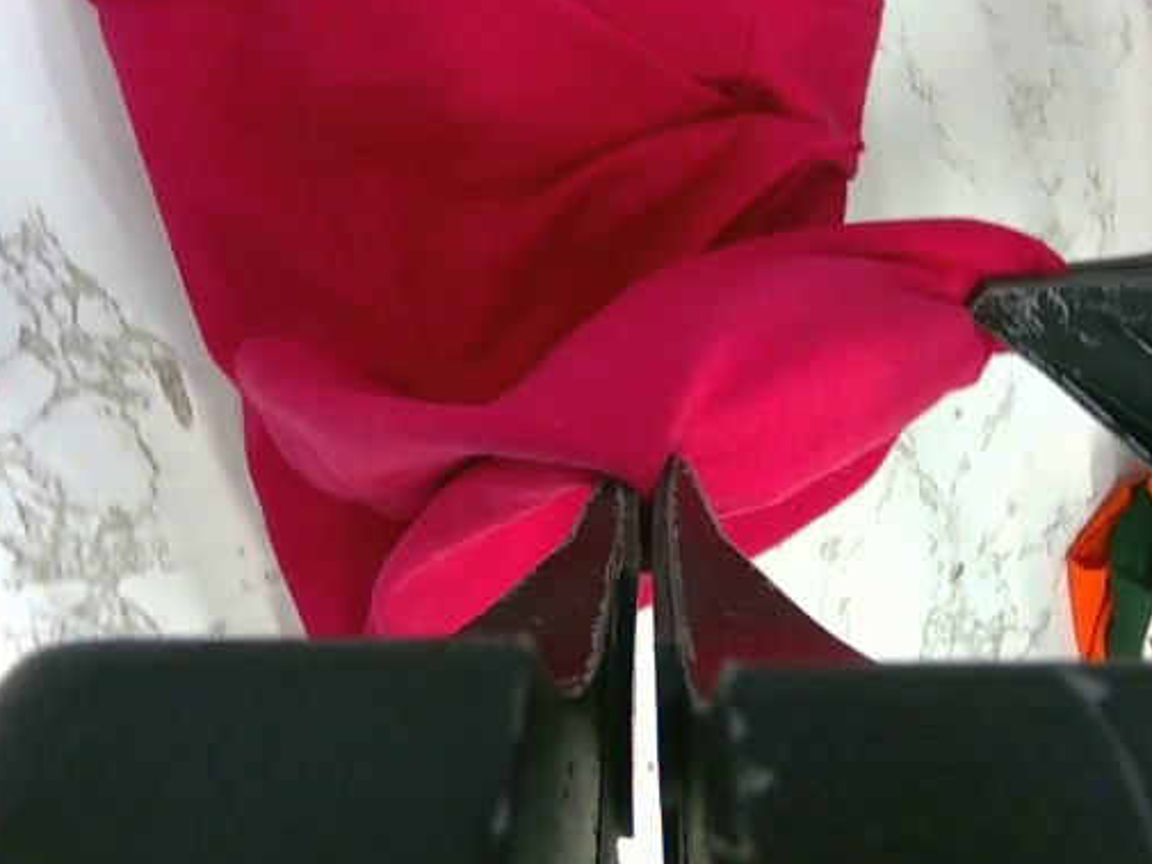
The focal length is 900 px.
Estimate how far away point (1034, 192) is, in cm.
43.6
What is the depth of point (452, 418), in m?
0.17
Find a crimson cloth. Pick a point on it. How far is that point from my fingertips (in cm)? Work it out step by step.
Where the fingertips would meet: pixel (648, 475), depth ≈ 14.9 cm
Crimson cloth: pixel (500, 160), depth ≈ 25.6 cm
Forward = object depth − fingertip depth = 25.6 − 14.9 = 10.7 cm
Right of the fingertips ≈ -4.3 cm
Down from the fingertips ≈ -7.7 cm
Distance = √(forward² + right² + down²) = √(10.7² + (-4.3)² + (-7.7)²) = 13.9 cm
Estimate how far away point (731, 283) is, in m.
0.20
